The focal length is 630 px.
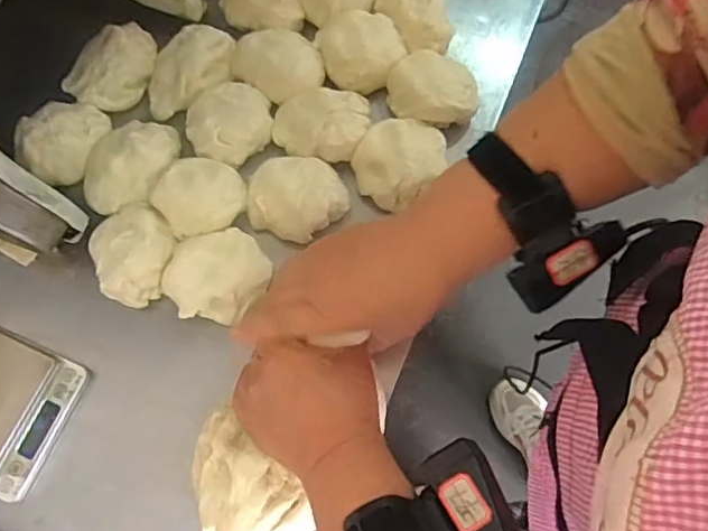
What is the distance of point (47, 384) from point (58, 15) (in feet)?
1.215

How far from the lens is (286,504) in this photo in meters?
0.414

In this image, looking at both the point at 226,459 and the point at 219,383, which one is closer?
the point at 226,459

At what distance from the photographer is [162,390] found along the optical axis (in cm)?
47.7

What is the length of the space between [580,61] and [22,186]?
0.370m

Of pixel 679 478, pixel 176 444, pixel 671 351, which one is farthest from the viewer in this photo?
pixel 176 444

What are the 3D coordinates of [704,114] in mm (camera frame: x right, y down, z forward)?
(172, -74, 309)

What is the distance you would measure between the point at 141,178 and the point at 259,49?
0.145m

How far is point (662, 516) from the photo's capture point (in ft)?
0.699

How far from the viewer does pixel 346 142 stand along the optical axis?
50.1cm

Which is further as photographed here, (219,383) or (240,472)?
(219,383)

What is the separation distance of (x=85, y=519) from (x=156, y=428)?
0.077 meters

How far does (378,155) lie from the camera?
50.3 centimetres

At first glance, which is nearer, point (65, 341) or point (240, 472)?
point (240, 472)

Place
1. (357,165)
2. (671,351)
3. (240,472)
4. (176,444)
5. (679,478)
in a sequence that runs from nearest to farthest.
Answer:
1. (679,478)
2. (671,351)
3. (240,472)
4. (176,444)
5. (357,165)

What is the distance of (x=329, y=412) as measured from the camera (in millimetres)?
378

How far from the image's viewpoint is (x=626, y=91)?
0.309 meters

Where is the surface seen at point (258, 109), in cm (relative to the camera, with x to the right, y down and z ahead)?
(-8.0, -13.1, 52.3)

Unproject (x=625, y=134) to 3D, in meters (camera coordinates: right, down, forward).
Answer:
(0.136, -0.065, 0.315)

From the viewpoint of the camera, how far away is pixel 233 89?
52.0 centimetres

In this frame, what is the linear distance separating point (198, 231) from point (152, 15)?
224mm

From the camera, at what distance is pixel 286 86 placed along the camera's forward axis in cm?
52.7

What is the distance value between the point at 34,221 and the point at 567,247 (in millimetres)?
367
